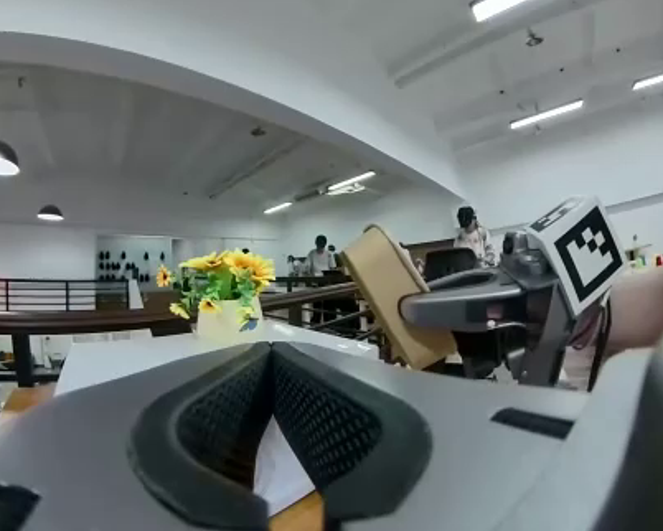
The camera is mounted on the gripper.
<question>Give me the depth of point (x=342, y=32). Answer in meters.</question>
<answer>~1.96m</answer>
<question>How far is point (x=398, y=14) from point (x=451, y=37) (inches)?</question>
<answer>~31in</answer>
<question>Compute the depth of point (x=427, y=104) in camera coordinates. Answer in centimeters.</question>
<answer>~340cm</answer>
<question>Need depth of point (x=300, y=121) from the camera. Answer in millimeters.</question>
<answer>~1459mm</answer>
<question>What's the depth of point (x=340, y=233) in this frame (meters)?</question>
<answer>~5.90m</answer>
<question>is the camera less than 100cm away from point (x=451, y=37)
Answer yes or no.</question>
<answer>no</answer>
